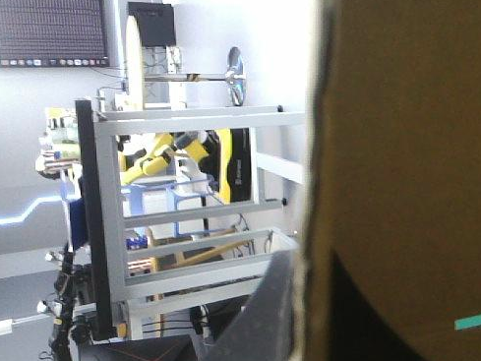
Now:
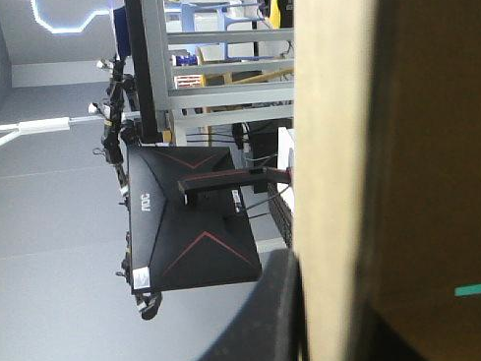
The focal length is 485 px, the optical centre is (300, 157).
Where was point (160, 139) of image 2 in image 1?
[114, 334]
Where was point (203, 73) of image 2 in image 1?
[155, 255]
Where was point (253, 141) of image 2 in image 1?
[212, 323]
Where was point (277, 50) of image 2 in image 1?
[228, 222]
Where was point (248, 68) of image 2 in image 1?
[200, 245]
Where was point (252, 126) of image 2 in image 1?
[211, 308]
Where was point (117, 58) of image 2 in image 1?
[69, 250]
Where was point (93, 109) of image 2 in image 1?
[43, 308]
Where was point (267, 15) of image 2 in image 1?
[216, 190]
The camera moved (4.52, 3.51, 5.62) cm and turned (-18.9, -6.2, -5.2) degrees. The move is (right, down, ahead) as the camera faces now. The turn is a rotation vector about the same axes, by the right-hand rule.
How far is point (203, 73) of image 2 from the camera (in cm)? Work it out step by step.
Match in image 1: (155, 255)
Lens distortion: small
With the camera's turn undone = (155, 255) rotated by (18.9, 6.2, 5.2) degrees = (211, 82)
Shift in y = 82 - 73 = 9 px, too small to triangulate
Depth ≈ 283.8 cm
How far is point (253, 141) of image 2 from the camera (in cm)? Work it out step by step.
Match in image 1: (212, 323)
Lens distortion: small
With the camera's turn undone = (212, 323) rotated by (18.9, 6.2, 5.2) degrees = (262, 150)
Shift in x = 262 - 253 = 9 px, too small to triangulate
Depth ≈ 234.5 cm
